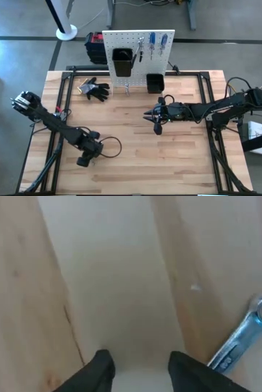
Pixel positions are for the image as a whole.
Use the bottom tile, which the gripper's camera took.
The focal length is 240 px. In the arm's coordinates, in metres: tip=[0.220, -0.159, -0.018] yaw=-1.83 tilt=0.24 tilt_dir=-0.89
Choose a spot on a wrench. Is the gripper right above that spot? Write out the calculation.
Wrench: at (234, 351)
Spot straight below the gripper: (142, 361)
Error right in the picture ≈ 0.040 m
Error up in the picture ≈ 0.006 m
Picture right, in the arm's axes = (cos(yaw), sin(yaw)) = (cos(-1.83), sin(-1.83)) = (-0.256, -0.967)
Picture up, in the arm's axes = (-sin(yaw), cos(yaw)) = (0.967, -0.256)
Move = error right × picture right + error up × picture up = 0.040 × (-0.256, -0.967) + 0.006 × (0.967, -0.256) = (-0.004, -0.040) m
New position = tip + move = (0.220, -0.159) + (-0.004, -0.040) = (0.216, -0.199) m
Distance to move = √((-0.004)² + (-0.040)²) = 0.040 m
Lined up (within 0.02 m)? 0.040 ≥ 0.02, so no
